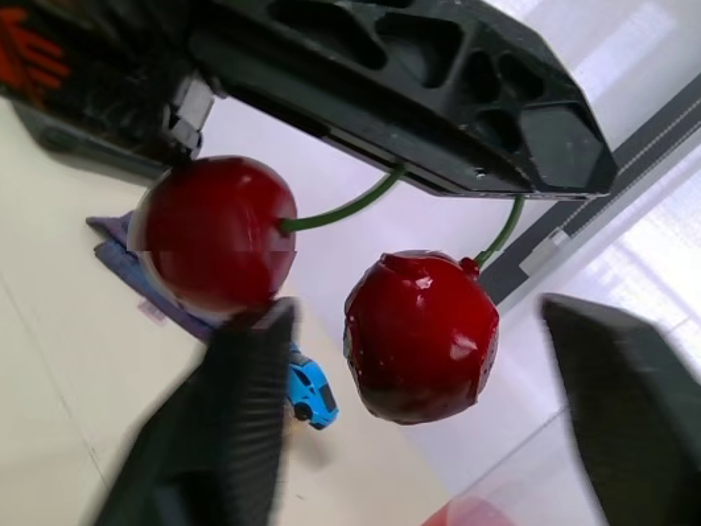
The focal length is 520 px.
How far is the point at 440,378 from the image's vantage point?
93mm

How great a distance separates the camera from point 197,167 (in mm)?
100

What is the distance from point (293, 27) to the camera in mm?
73

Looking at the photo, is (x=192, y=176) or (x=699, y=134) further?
(x=699, y=134)

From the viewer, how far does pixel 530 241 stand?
0.710 metres

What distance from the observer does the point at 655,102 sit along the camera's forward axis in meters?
0.686

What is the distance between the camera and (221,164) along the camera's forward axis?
0.334 feet

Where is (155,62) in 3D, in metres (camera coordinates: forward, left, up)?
(0.072, 0.027, 0.027)

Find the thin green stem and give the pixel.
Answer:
(346, 208)

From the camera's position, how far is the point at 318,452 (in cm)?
47.2

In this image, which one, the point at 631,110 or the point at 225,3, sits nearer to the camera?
the point at 225,3

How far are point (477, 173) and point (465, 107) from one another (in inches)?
0.50

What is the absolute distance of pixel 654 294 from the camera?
2.179ft

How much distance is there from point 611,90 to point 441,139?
752 millimetres

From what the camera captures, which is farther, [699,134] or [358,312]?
[699,134]

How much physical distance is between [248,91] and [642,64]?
781 mm

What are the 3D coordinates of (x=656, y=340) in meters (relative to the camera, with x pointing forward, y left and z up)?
(0.073, -0.045, -0.011)
